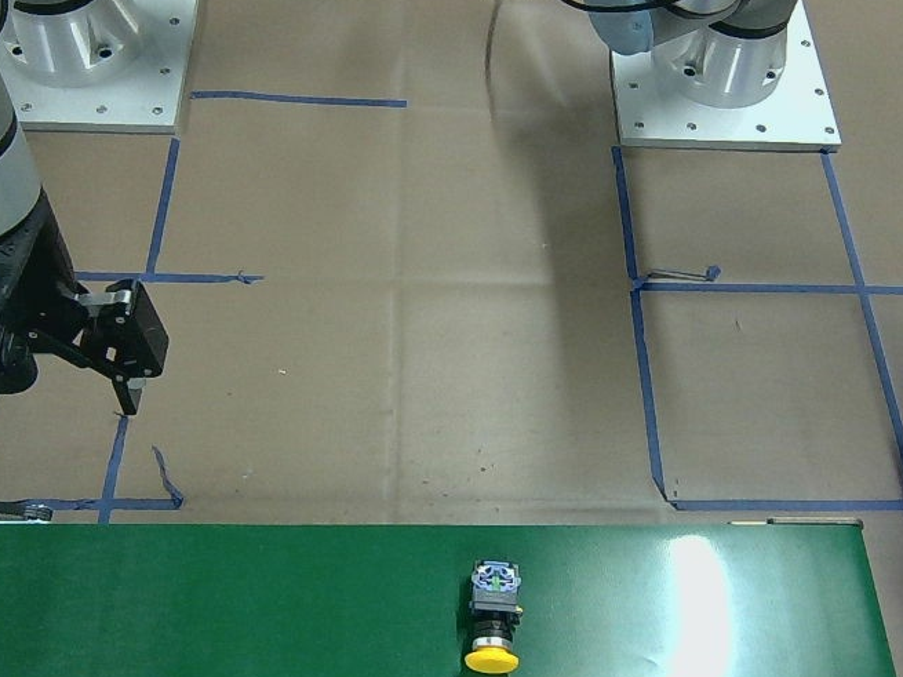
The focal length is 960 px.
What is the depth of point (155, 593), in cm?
73.9
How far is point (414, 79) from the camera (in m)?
1.110
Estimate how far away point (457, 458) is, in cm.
88.5
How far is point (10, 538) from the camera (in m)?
0.750
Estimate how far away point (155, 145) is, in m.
1.047
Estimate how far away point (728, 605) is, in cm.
75.3
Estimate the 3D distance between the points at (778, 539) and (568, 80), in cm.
59.6
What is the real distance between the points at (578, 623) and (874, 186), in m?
0.633
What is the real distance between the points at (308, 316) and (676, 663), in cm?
47.1
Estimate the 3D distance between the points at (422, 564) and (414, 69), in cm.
61.6
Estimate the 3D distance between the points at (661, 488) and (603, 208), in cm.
32.5
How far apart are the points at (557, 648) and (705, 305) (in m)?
0.409
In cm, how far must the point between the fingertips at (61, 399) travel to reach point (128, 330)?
10.8
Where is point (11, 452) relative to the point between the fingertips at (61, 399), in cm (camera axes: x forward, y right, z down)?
24.7, -15.0, 5.8
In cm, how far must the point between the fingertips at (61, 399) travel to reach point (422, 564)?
30.0
